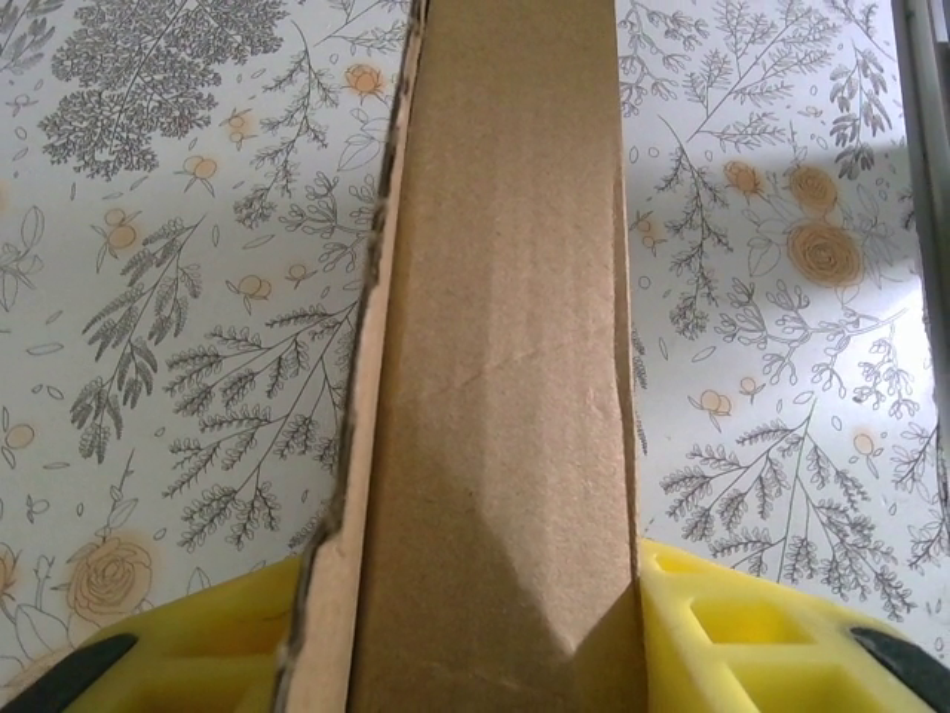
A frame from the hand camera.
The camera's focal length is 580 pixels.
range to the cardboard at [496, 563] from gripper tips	1.1 inches.
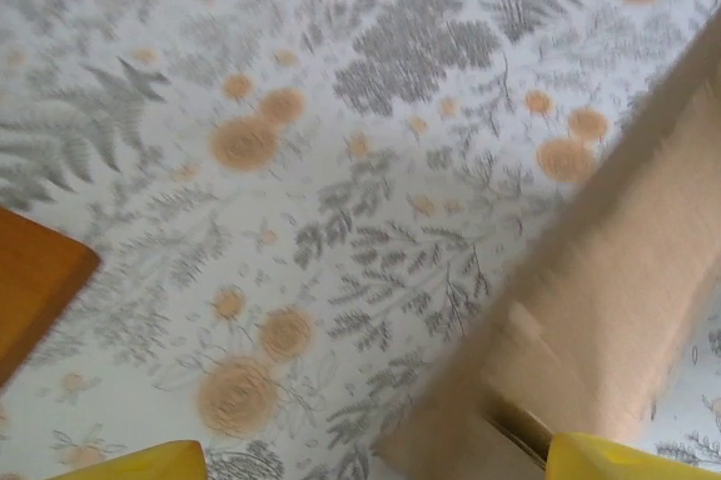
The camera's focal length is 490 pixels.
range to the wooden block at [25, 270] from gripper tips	10.2 inches.
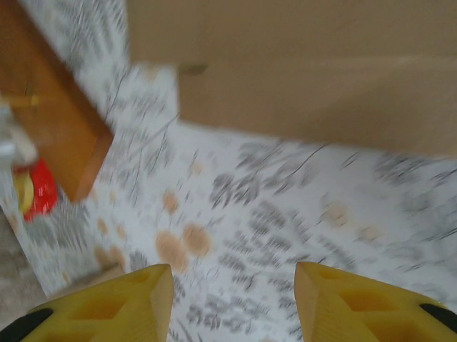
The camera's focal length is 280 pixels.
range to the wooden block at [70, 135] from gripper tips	9.5 inches.
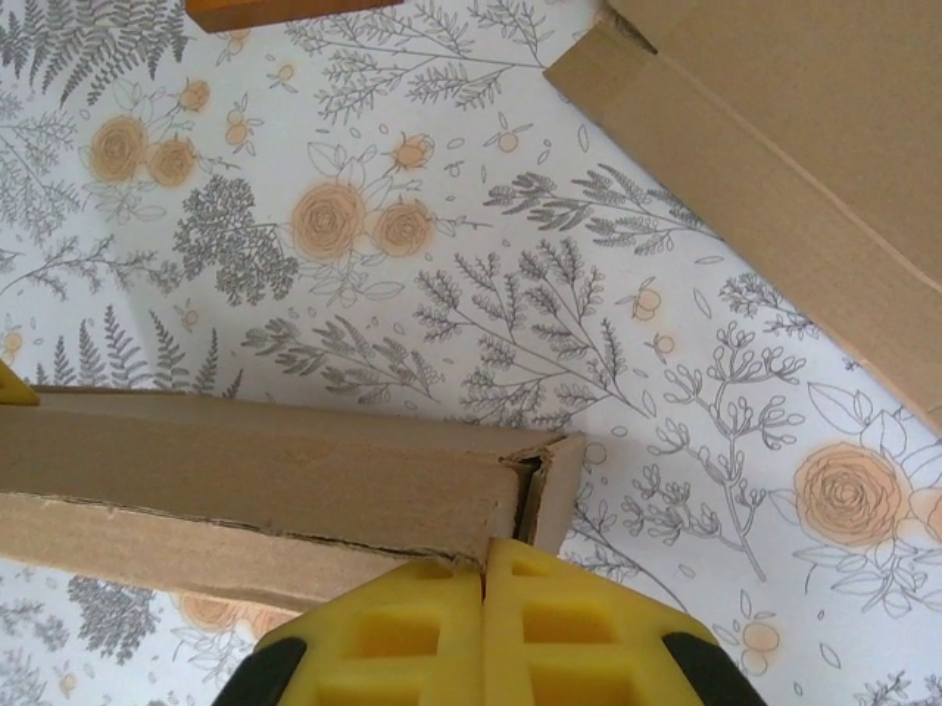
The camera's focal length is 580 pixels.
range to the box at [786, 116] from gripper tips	8.9 inches.
